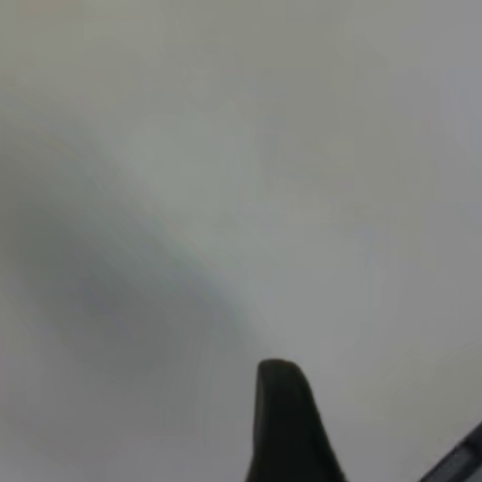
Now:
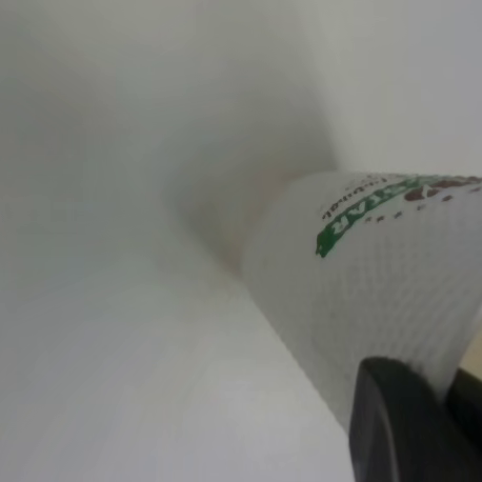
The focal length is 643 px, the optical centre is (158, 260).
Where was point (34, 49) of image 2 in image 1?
out of view
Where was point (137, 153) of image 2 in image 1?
out of view
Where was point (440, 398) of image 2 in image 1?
on the gripper
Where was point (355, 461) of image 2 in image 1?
on the gripper
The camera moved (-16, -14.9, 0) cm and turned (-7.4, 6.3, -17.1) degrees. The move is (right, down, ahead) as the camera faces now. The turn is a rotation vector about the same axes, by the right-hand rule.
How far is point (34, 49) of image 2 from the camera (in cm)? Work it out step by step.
Same point in image 1: out of view, so can't triangulate
Depth ≈ 23.9 cm
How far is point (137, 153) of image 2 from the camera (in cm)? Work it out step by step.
Same point in image 1: out of view, so can't triangulate
Depth ≈ 25.3 cm
